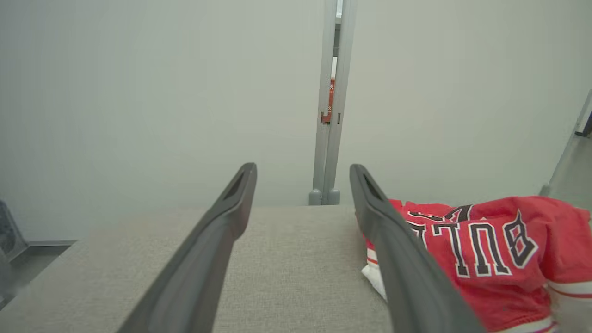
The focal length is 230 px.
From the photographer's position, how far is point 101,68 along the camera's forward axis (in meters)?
0.545

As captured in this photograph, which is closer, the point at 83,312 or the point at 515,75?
the point at 83,312

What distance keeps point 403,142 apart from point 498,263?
23.81 inches

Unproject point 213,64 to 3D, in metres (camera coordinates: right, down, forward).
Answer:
(-0.214, -0.246, 0.584)

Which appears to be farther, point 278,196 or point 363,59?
point 278,196

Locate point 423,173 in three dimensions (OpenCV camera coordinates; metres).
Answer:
(0.457, 0.054, 0.806)

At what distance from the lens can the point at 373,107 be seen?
691 mm

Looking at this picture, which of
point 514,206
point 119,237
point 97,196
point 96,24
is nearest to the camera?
point 514,206

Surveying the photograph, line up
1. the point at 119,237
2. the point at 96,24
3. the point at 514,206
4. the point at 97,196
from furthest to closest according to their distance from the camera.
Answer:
the point at 97,196 > the point at 96,24 > the point at 119,237 > the point at 514,206

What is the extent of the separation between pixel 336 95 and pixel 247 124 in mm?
274

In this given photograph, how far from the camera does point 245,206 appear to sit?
87mm

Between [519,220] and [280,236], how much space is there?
0.961 ft

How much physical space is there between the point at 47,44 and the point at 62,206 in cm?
46.1

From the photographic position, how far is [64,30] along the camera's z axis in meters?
0.503

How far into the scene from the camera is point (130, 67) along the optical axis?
21.85 inches

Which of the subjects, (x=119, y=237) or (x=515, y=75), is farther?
(x=515, y=75)

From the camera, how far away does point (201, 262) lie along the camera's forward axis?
0.202 ft

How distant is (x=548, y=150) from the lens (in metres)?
0.871

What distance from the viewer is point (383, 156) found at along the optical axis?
0.756 metres

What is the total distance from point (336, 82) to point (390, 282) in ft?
2.108

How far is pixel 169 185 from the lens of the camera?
2.232 feet

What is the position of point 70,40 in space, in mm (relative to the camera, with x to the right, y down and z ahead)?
(-543, -286, 512)

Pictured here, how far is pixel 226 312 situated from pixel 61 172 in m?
0.713
